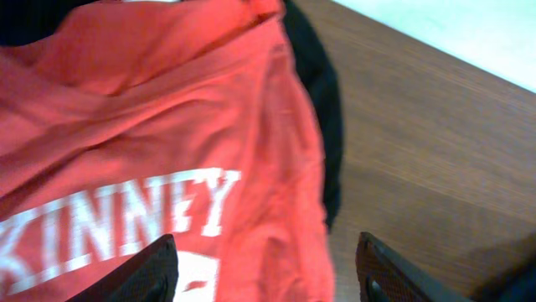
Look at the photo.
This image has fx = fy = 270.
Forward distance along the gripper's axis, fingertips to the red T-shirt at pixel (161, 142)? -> I'd say 83 mm.
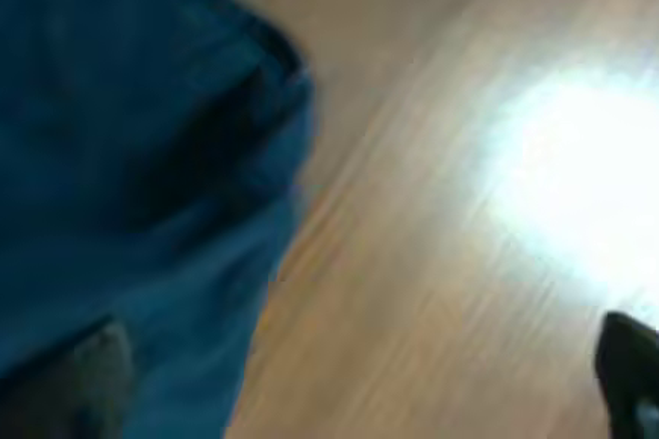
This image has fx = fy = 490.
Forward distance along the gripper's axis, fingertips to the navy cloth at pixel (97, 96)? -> I'd say 160 mm.
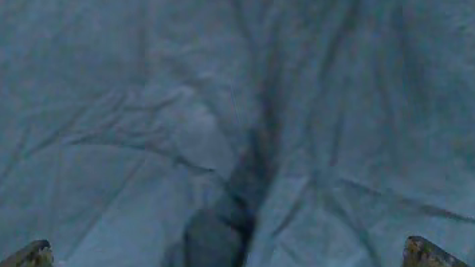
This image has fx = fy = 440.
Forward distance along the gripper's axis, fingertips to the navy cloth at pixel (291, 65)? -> I'd say 235 mm.
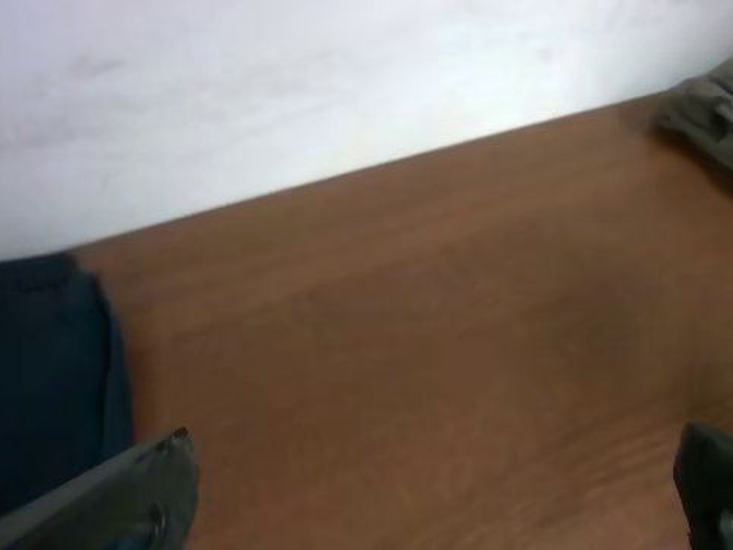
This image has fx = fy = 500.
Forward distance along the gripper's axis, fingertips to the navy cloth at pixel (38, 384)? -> I'd say 212 mm.
